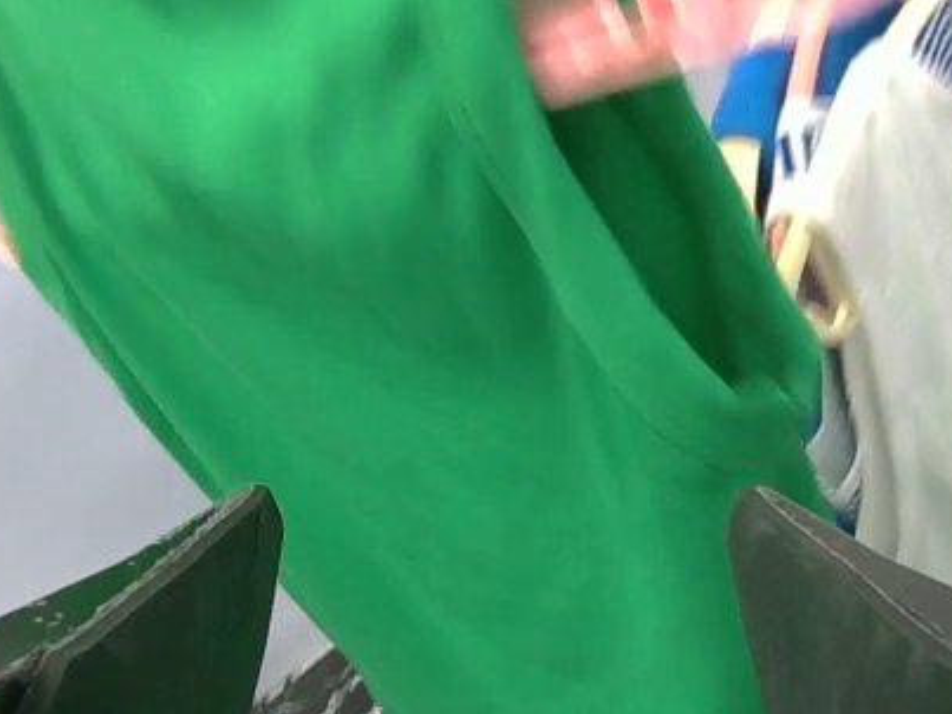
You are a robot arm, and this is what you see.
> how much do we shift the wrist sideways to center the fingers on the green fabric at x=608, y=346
2.4 centimeters to the right.
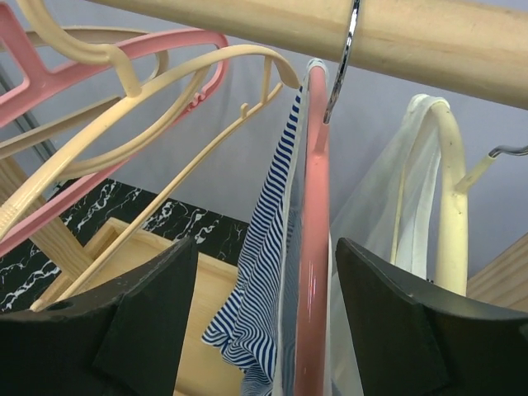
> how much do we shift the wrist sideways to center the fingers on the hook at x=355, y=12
3.1 centimeters to the right.
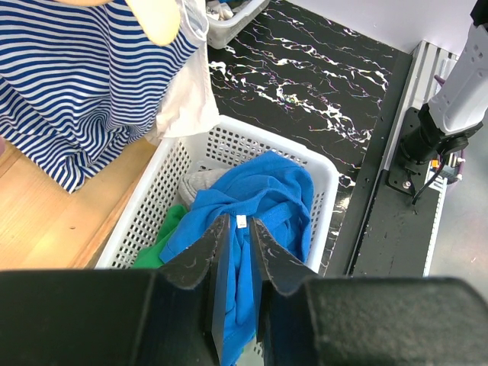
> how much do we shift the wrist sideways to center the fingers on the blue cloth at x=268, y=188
3.1 centimeters to the right.
